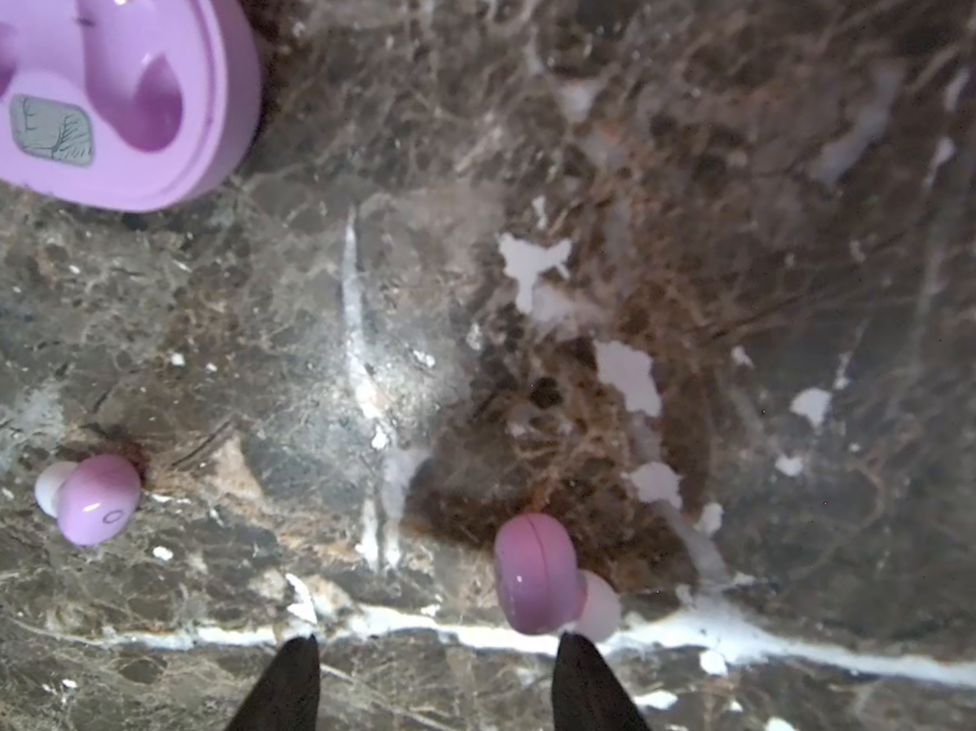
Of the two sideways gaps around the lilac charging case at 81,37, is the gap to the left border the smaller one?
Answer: yes
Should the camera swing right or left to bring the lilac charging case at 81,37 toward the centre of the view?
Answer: left
